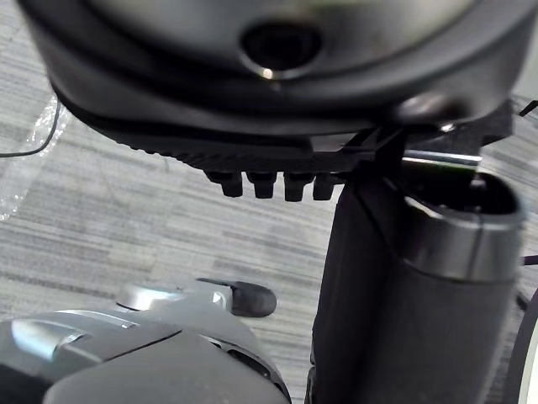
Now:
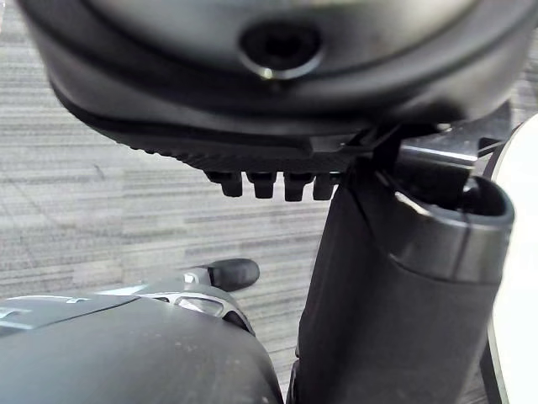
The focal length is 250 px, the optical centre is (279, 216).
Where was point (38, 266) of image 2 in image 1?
[83, 232]
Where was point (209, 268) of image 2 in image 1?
[233, 287]
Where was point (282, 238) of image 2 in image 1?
[305, 278]
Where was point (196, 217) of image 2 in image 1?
[235, 232]
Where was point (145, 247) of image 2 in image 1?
[182, 246]
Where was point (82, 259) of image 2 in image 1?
[124, 238]
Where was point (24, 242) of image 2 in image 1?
[80, 206]
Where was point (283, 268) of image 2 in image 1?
[298, 308]
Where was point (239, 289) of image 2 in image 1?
[251, 315]
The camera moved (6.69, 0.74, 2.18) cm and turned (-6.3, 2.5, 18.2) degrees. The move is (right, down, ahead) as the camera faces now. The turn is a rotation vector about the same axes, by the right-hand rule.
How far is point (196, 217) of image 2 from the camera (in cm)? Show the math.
In image 1: (235, 232)
Lens distortion: small
Corrected for the turn = (235, 232) rotated by (6.3, -2.5, -18.2) degrees = (227, 220)
Shift in x = 227 - 196 = 31 px
Pixels from centre = 227 - 279 = -52 px
Depth = (focal length · move right - pixels from centre · move ahead) / shift = (250 · 6.69 - (-52) · 2.18) / 31 = (1672.5 - (-113.36)) / 31 = 1785.86 / 31 = 57.6 cm
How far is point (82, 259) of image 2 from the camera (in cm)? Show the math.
In image 1: (124, 238)
Lens distortion: small
Corrected for the turn = (124, 238) rotated by (6.3, -2.5, -18.2) degrees = (122, 261)
Shift in x = 122 - 82 = 40 px
Pixels from centre = 122 - 279 = -157 px
Depth = (focal length · move right - pixels from centre · move ahead) / shift = (250 · 6.69 - (-157) · 2.18) / 40 = (1672.5 - (-342.26)) / 40 = 2014.76 / 40 = 50.4 cm
